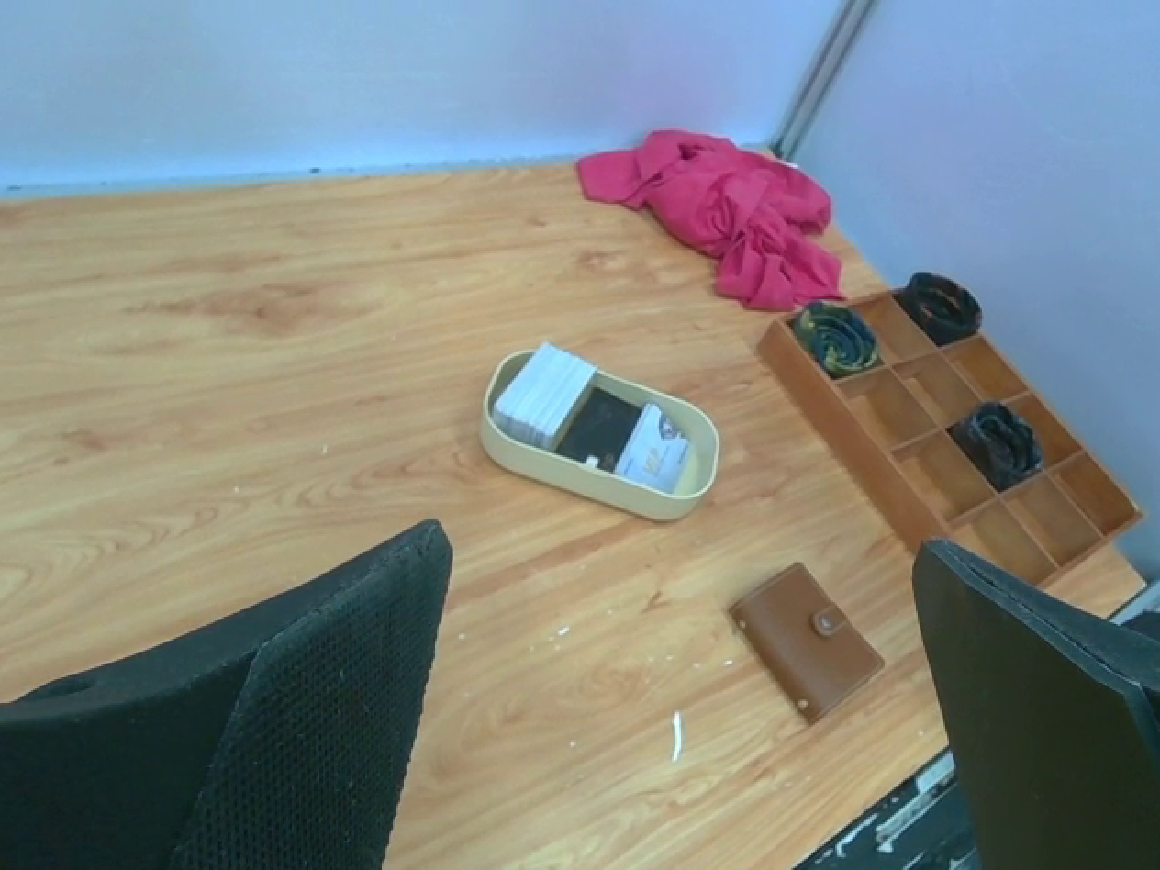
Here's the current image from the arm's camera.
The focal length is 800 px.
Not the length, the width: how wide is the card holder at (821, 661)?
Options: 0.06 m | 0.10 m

0.10 m

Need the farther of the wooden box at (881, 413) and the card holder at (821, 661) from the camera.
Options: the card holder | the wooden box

the wooden box

